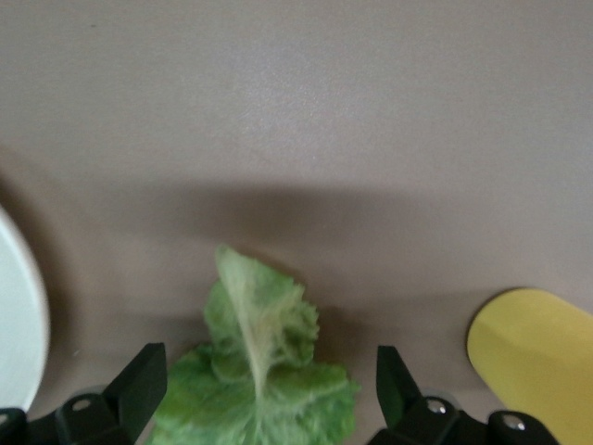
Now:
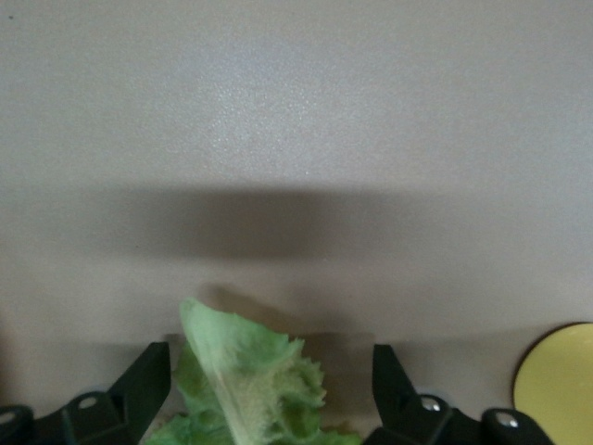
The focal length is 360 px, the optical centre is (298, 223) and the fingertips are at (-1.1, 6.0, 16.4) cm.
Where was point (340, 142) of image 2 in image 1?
[341, 135]
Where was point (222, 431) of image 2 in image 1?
[238, 355]
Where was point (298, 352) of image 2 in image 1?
[300, 296]
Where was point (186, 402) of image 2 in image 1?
[211, 331]
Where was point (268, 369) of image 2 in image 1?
[277, 304]
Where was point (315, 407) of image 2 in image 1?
[310, 339]
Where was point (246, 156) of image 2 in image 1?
[267, 141]
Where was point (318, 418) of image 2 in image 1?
[312, 348]
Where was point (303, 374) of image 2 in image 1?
[303, 313]
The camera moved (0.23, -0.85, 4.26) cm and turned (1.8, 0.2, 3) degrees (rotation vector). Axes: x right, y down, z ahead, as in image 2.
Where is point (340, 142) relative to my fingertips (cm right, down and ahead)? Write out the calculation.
Match in image 1: (341, 135)
Lens distortion: small
Without the rotation = (341, 135) rotated by (-1.8, -0.2, -3) degrees = (335, 145)
Shift in x = 335 - 340 = -5 px, too small to triangulate
Depth ≈ 14.6 cm
Right of the camera = (x - centre x) · depth / focal length = (340 - 298) · 14.6 / 360 = 1.7 cm
Down from the camera = (y - centre y) · depth / focal length = (142 - 223) · 14.6 / 360 = -3.3 cm
From the fingertips = (right, down, depth) - fingertips = (1.7, -3.3, 14.6) - (-1.1, 6.0, 16.4) = (2.8, -9.3, -1.8) cm
Is that point where the fingertips would close? no
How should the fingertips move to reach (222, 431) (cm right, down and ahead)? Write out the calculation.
Match in image 1: (238, 355)
Lens distortion: small
Without the rotation = (238, 355) rotated by (-1.8, -0.2, -3) degrees = (243, 371)
Shift in y = 371 - 431 = -60 px
Pixels from centre = 371 - 223 = 148 px
Depth = (focal length · move down - pixels from centre · move ahead) / shift = (360 · (-0.85) - 148 · 4.26) / (-60) = (-306 - 630.48) / (-60) = -936.48 / (-60) = 15.6 cm
Right of the camera = (x - centre x) · depth / focal length = (222 - 298) · 15.6 / 360 = -3.3 cm
Down from the camera = (y - centre y) · depth / focal length = (431 - 223) · 15.6 / 360 = 9.0 cm
From the fingertips = (right, down, depth) - fingertips = (-3.3, 9.0, 15.6) - (-1.1, 6.0, 16.4) = (-2.2, 3.0, -0.8) cm
Is that point where the fingertips would close? no
